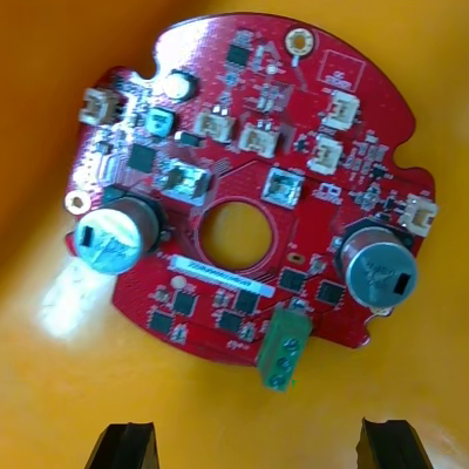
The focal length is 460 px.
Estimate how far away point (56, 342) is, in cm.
13.0
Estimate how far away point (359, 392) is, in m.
0.131
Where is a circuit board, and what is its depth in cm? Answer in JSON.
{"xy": [308, 131], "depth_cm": 11.2}
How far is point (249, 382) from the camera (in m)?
0.131
